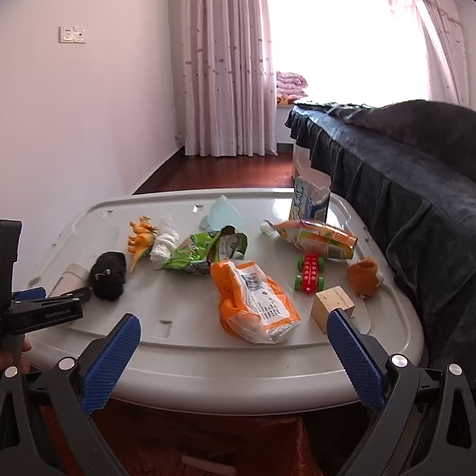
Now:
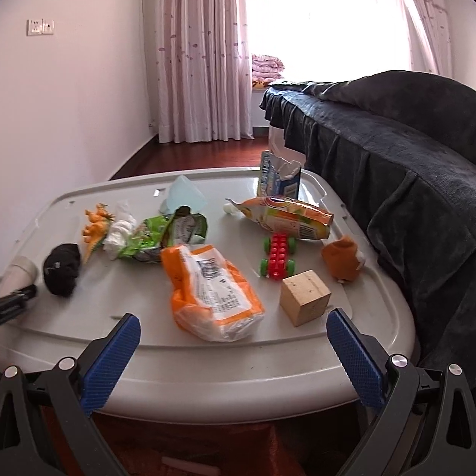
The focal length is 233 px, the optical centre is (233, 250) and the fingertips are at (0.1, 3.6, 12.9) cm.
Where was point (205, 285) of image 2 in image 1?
[250, 296]
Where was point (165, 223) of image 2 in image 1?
[210, 240]
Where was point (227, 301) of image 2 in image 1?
[269, 310]
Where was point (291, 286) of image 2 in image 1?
[323, 299]
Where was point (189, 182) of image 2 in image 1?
[229, 202]
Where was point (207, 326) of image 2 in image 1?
[256, 330]
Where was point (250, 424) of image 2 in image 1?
[282, 416]
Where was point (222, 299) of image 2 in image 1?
[264, 308]
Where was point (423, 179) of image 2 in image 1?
[436, 208]
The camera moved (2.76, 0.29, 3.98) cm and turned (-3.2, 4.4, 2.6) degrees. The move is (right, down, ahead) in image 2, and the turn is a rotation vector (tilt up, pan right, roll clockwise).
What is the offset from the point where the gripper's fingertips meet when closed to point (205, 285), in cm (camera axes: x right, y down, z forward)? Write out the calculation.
Match in image 1: (250, 296)
Lens distortion: small
Corrected for the turn = (250, 296) rotated by (3.2, -4.4, -2.6) degrees = (234, 282)
Parallax in x = 234 - 205 = 29 px
Pixels from centre = 234 - 233 = 1 px
Depth = (focal length * move right - pixels from centre * move ahead) / parallax = (233 * 2.76 - 1 * 3.98) / 29 = (643.08 - 3.98) / 29 = 639.1 / 29 = 22.0 cm
Right of the camera = (x - centre x) * depth / focal length = (205 - 233) * 22.0 / 233 = -2.6 cm
Down from the camera = (y - centre y) * depth / focal length = (285 - 250) * 22.0 / 233 = 3.3 cm
From the fingertips = (right, down, depth) - fingertips = (-2.6, 3.3, 22.0) - (0.1, 3.6, 12.9) = (-2.7, -0.3, 9.1) cm
Would the fingertips close on that exact spot? no
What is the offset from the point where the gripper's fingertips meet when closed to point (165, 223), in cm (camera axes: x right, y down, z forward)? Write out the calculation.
Match in image 1: (210, 240)
Lens distortion: too large to triangulate
Depth ≈ 29.4 cm
Right of the camera ≈ -8.9 cm
Down from the camera ≈ -3.5 cm
From the fingertips = (right, down, depth) - fingertips = (-8.9, -3.5, 29.4) - (0.1, 3.6, 12.9) = (-9.0, -7.1, 16.5) cm
Would the fingertips close on that exact spot? no
